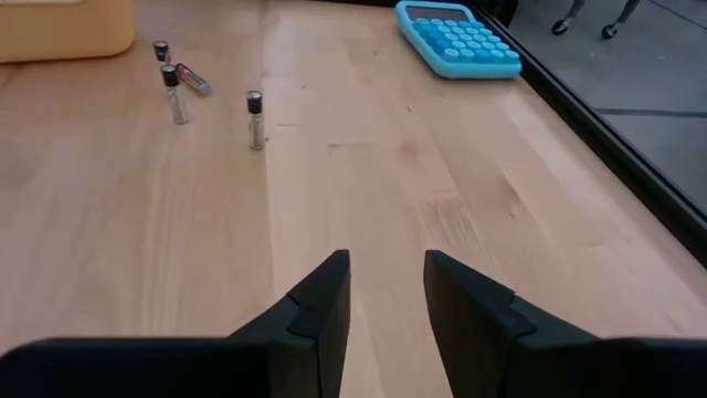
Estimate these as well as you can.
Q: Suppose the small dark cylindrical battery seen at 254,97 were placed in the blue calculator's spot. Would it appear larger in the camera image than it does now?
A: no
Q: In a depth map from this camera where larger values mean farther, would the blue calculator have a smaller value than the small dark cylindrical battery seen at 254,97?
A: no
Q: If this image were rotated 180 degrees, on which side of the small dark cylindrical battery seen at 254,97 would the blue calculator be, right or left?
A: left
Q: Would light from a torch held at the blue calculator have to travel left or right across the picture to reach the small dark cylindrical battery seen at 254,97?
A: left
